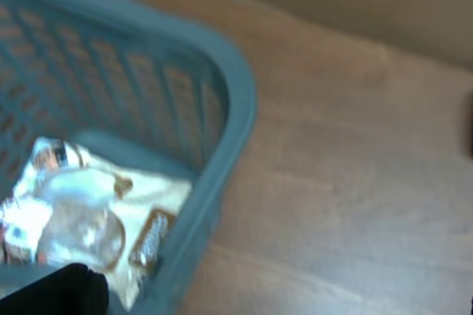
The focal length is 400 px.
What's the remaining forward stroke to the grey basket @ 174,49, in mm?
222 millimetres more.

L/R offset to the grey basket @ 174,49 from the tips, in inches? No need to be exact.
Close to 3 inches left.

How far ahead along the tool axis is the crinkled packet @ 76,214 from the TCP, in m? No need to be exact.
It's 0.30 metres.

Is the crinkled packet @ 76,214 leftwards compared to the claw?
Yes.

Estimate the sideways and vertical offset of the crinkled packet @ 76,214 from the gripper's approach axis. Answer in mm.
It's 237 millimetres left and 194 millimetres down.

